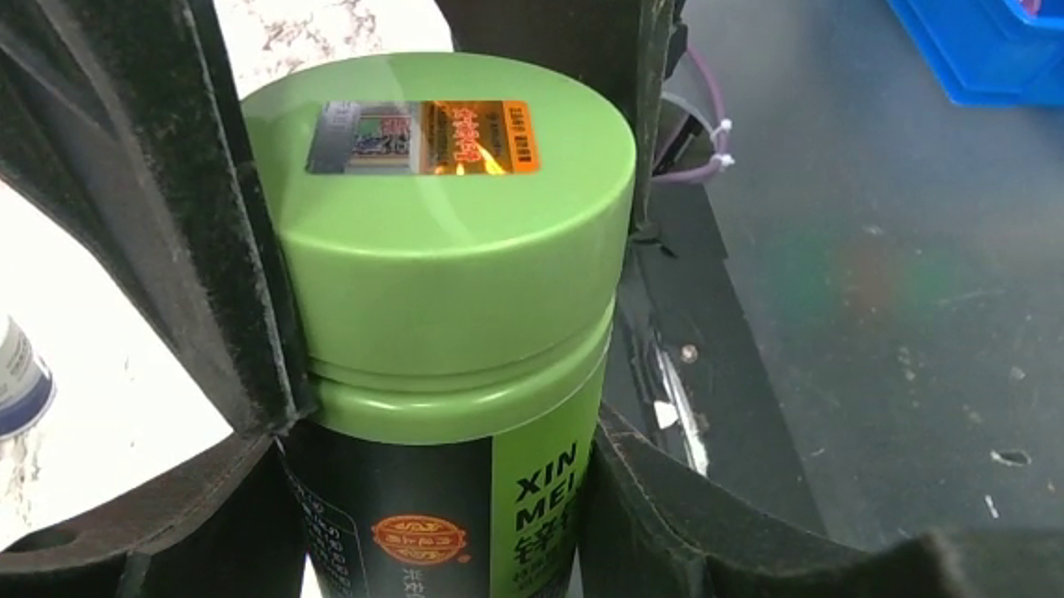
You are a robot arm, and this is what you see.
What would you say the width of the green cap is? 37 millimeters
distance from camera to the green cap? 67 millimeters
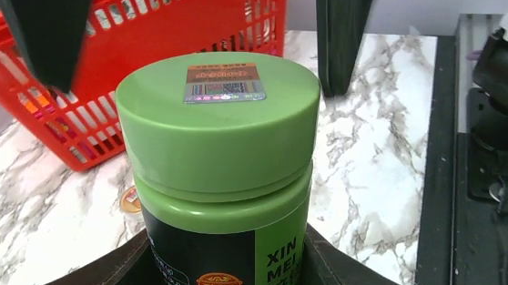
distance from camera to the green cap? 70 millimeters
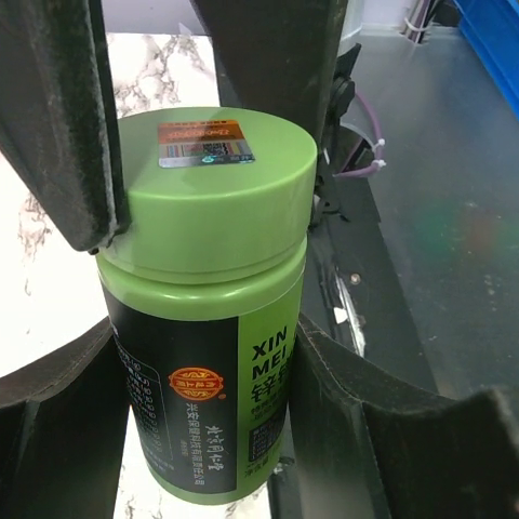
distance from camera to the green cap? 72 millimeters
